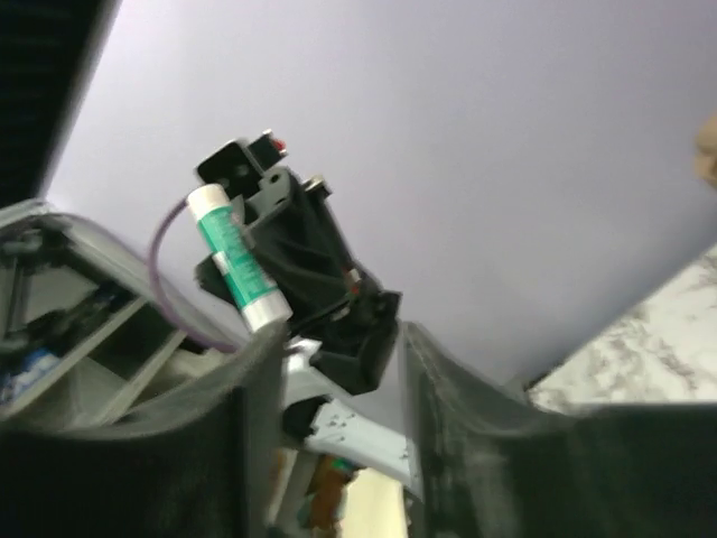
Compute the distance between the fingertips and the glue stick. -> 6.2 cm
